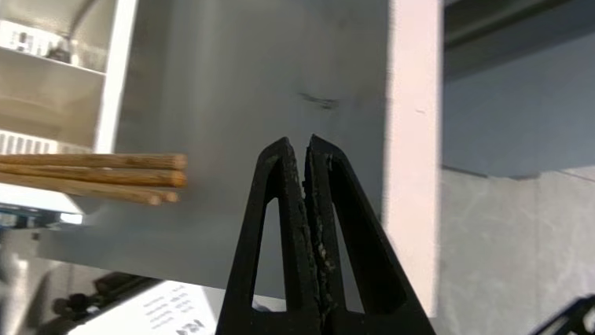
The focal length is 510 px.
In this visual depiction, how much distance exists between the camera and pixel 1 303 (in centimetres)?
72.0

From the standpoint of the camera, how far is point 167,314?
58.5 centimetres

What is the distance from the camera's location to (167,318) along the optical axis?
22.93 inches

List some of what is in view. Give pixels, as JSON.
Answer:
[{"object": "white caddy", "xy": [38, 64]}]

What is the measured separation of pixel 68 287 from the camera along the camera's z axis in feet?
2.54
